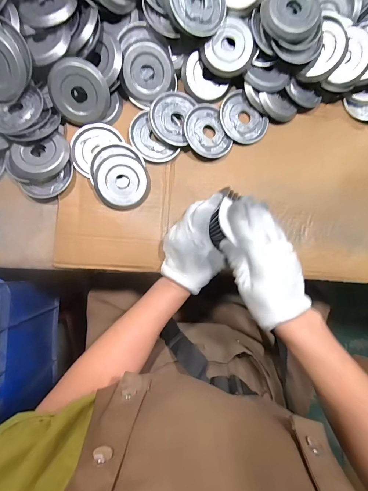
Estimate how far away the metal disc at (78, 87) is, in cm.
38.9
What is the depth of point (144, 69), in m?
0.401
